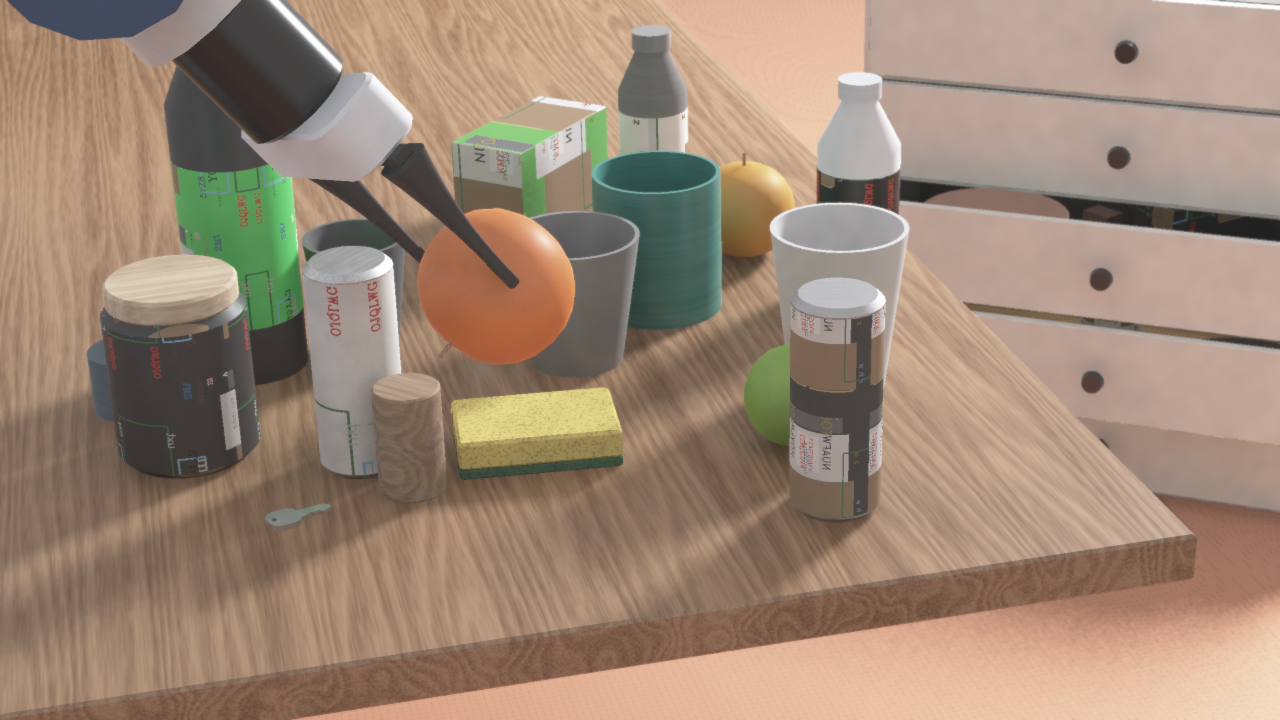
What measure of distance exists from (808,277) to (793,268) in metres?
0.01

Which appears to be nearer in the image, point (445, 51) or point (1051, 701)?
point (445, 51)

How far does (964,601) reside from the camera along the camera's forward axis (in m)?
1.20

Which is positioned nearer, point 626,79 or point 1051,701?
point 626,79

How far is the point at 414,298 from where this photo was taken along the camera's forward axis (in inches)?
61.50

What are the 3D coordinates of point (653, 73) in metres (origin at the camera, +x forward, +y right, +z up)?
(1.633, 0.010, 0.217)

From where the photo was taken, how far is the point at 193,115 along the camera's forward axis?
1357 mm

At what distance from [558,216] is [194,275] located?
270 mm

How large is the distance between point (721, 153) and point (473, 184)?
0.28 metres

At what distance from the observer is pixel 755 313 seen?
1522mm

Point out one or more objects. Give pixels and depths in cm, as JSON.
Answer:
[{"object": "key", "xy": [293, 516], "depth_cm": 125.9}, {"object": "mug", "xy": [667, 233], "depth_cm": 147.1}]

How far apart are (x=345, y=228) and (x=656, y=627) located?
0.45 meters

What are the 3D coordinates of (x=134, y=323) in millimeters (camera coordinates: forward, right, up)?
(1271, -298, 22)

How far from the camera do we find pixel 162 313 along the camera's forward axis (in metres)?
1.26

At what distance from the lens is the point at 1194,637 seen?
241.6 centimetres

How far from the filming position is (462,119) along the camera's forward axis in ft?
6.36

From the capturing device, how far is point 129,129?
1.93m

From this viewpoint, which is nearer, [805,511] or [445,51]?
[805,511]
